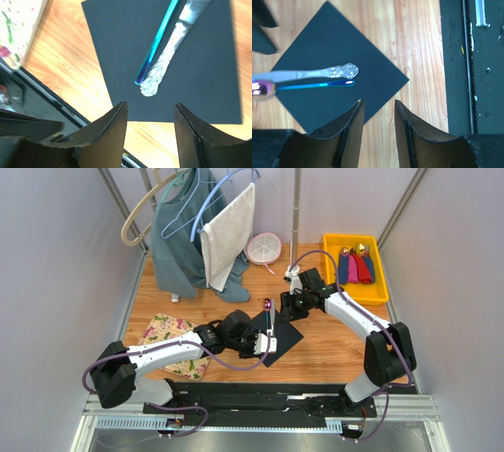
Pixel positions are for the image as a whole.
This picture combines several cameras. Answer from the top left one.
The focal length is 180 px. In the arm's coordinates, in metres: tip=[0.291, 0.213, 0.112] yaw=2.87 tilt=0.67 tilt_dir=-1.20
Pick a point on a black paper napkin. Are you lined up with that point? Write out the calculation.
Black paper napkin: pixel (199, 77)
Going straight down, the gripper lands at: (182, 74)
Gap right in the picture ≈ 0.022 m
Gap up in the picture ≈ -0.002 m
Picture right, in the arm's axes = (cos(yaw), sin(yaw)) = (cos(2.87), sin(2.87)) = (-0.963, 0.268)
Picture up, in the arm's axes = (-sin(yaw), cos(yaw)) = (-0.268, -0.963)
Move = gap right · picture right + gap up · picture up = 0.022 · (-0.963, 0.268) + (-0.002) · (-0.268, -0.963) = (-0.021, 0.008) m
Goal = tip + move = (0.291, 0.213) + (-0.021, 0.008) = (0.270, 0.221) m
Length of the move = √((-0.021)² + 0.008²) = 0.022 m
Lined up (within 0.02 m)? 0.022 ≥ 0.02, so no
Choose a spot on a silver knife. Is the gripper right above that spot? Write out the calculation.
Silver knife: pixel (175, 40)
Going straight down, the gripper lands at: (182, 74)
Gap right in the picture ≈ -0.011 m
Gap up in the picture ≈ 0.043 m
Picture right, in the arm's axes = (cos(yaw), sin(yaw)) = (cos(2.87), sin(2.87)) = (-0.963, 0.268)
Picture up, in the arm's axes = (-sin(yaw), cos(yaw)) = (-0.268, -0.963)
Move = gap right · picture right + gap up · picture up = -0.011 · (-0.963, 0.268) + 0.043 · (-0.268, -0.963) = (-0.001, -0.044) m
Goal = tip + move = (0.291, 0.213) + (-0.001, -0.044) = (0.290, 0.169) m
Length of the move = √((-0.001)² + (-0.044)²) = 0.044 m
Lined up (within 0.02 m)? 0.044 ≥ 0.02, so no
